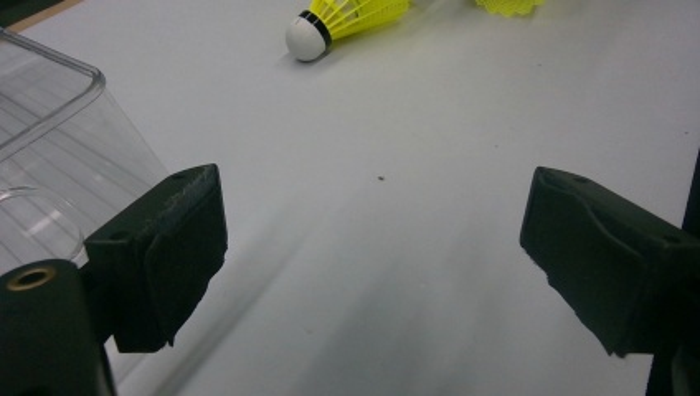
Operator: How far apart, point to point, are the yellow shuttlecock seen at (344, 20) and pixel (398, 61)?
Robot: Best guess: 4.5 cm.
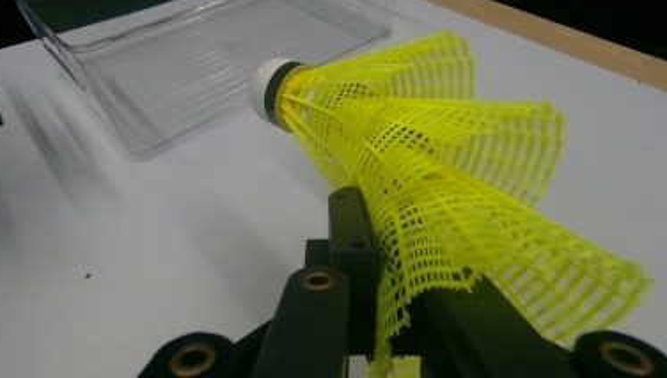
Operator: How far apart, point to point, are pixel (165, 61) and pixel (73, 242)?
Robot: Best guess: 18.5 cm.
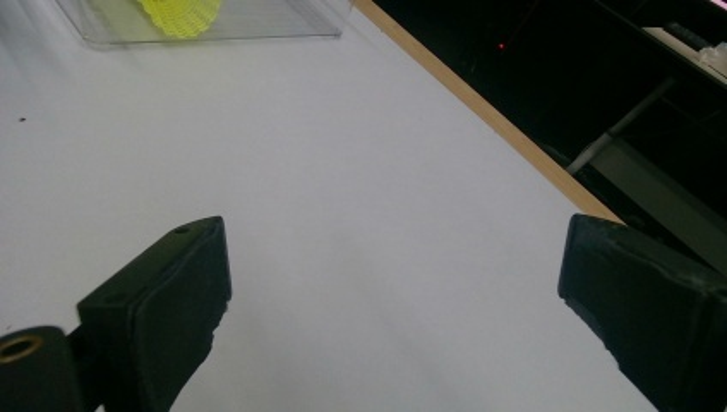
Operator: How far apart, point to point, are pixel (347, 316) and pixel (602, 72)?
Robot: Best guess: 165.9 cm.
